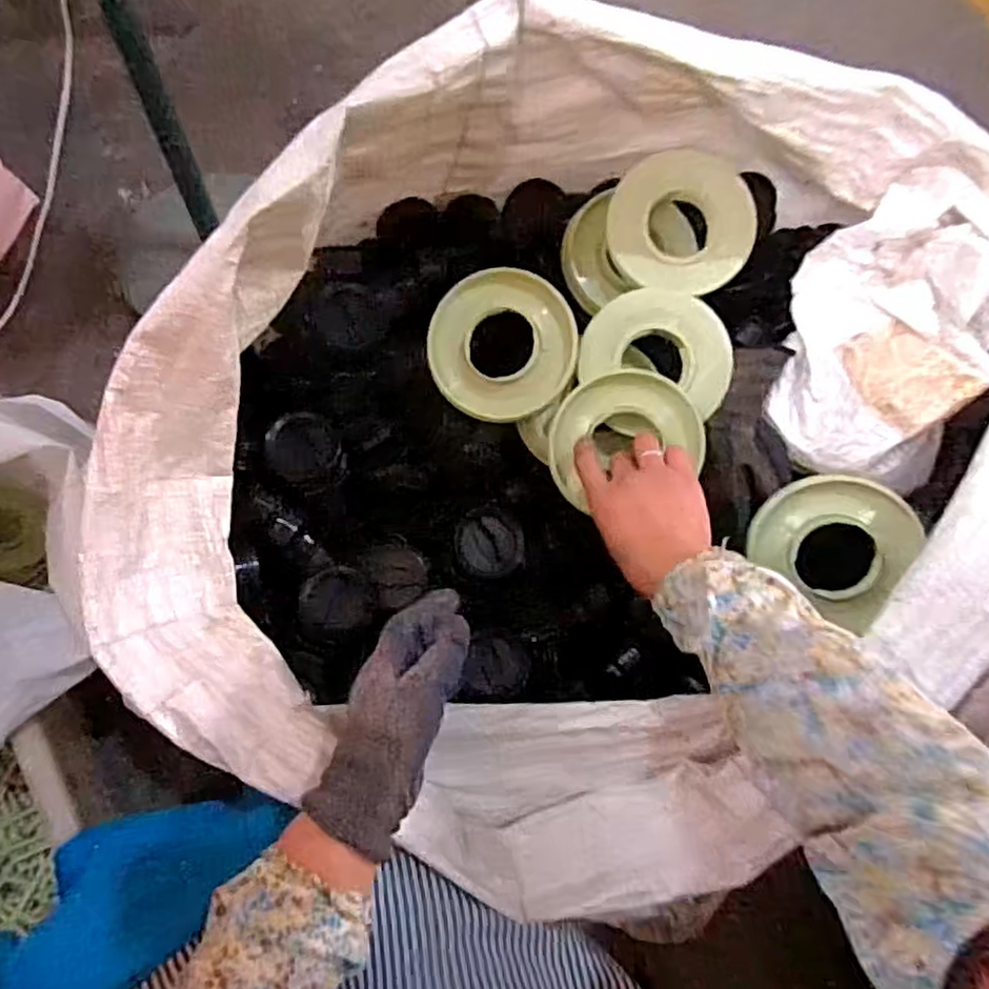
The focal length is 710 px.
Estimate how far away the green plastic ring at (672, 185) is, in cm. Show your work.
Endpoints: (606, 221), (758, 222)
Actual size ≈ 13.7 cm
Size in pixels = √((758 − 606)² + (222 − 221)²) = 152 px
Distance from the camera = focal length × actual size ÷ size in pixels = 710 × 13.7 ÷ 152 = 64.0 cm
